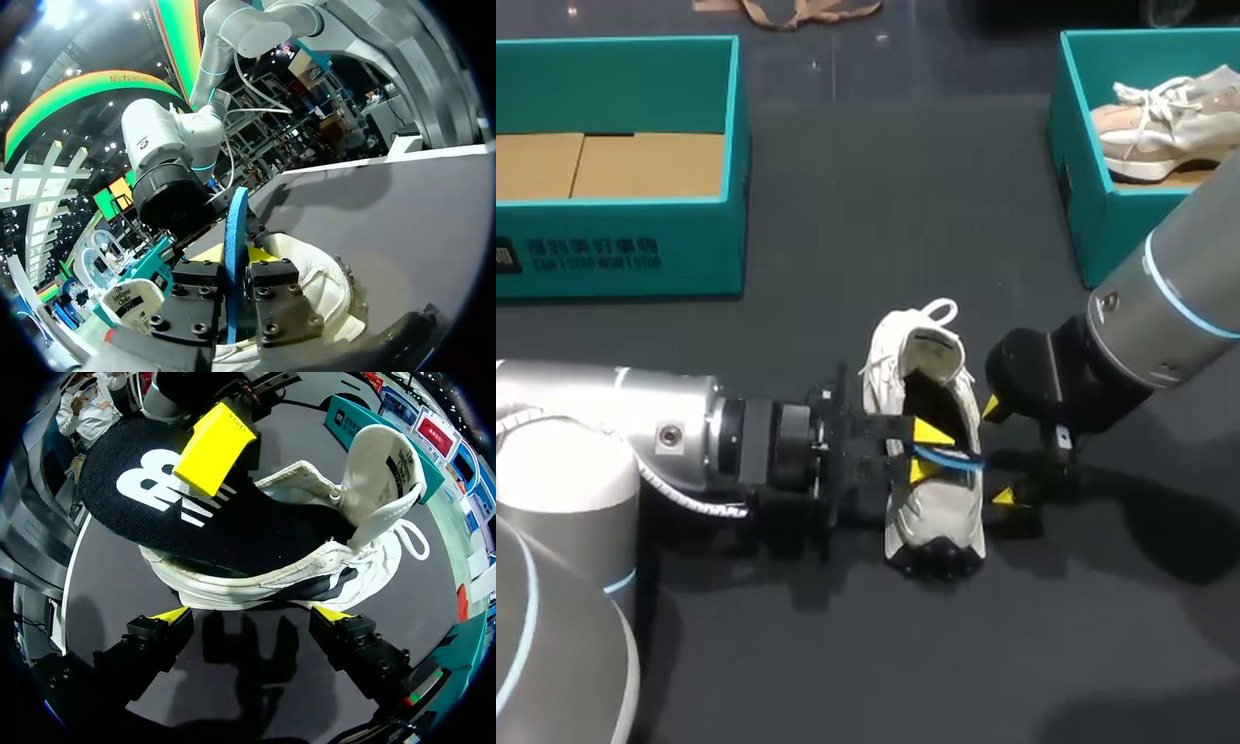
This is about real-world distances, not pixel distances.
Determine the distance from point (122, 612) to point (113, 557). Looks like 9cm.
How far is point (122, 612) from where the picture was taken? Close to 15cm.
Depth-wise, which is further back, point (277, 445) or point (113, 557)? Probably point (277, 445).
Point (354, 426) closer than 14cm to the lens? No.
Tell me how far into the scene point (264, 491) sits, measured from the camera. Somewhere near 12cm.
